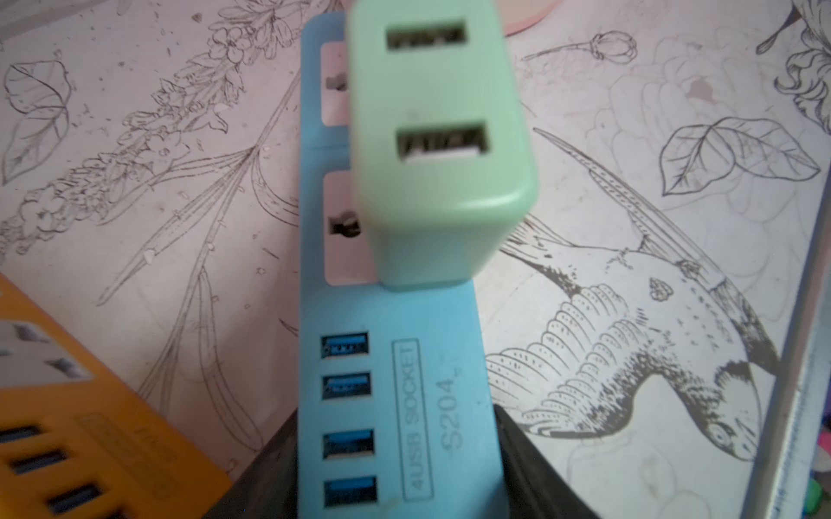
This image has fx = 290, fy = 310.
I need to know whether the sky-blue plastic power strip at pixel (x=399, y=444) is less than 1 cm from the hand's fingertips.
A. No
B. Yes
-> A
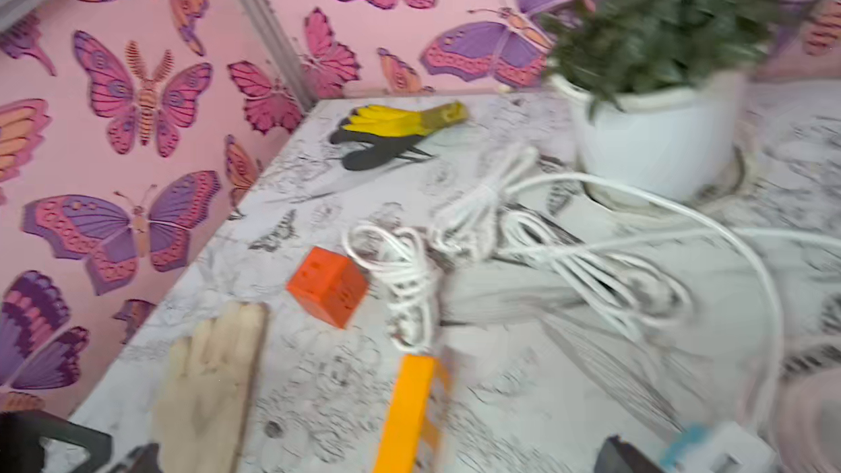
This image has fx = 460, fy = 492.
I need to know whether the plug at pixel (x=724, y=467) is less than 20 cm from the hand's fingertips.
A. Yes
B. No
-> B
